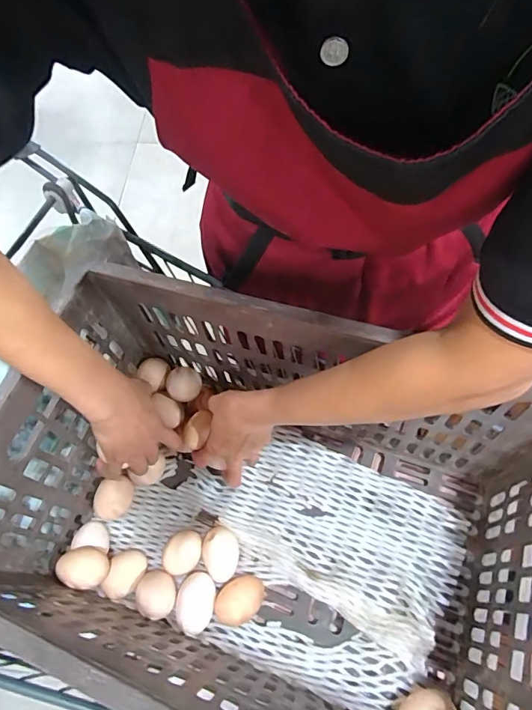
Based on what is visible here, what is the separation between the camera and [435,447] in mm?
493

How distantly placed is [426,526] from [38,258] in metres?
0.514

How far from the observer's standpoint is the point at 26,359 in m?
0.322

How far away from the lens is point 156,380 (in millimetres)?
530

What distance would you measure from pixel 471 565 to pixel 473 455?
11.7cm

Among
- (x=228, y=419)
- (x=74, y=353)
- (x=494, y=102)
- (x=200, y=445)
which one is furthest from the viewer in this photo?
(x=200, y=445)

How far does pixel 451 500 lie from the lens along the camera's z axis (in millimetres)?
517

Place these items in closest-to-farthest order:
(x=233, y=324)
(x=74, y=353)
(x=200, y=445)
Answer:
1. (x=74, y=353)
2. (x=233, y=324)
3. (x=200, y=445)

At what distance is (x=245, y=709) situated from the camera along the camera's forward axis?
289 mm

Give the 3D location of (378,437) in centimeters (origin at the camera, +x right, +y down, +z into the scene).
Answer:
(13.0, 9.6, 52.2)

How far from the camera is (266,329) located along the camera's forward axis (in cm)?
39.0

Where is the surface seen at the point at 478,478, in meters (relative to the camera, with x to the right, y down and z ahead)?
(0.241, 0.142, 0.514)

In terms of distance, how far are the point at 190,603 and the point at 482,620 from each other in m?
0.295

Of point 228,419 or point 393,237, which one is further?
point 228,419

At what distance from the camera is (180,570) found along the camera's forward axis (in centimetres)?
47.4

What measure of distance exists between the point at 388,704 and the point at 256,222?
0.477 m

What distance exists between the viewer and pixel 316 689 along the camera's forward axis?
433 mm

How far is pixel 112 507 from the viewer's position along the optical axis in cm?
50.5

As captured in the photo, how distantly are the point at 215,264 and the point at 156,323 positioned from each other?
0.319 feet

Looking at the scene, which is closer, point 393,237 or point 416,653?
point 393,237

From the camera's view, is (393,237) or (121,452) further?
(121,452)

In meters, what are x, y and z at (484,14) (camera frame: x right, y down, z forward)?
(0.077, -0.120, 0.165)

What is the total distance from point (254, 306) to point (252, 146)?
0.152m
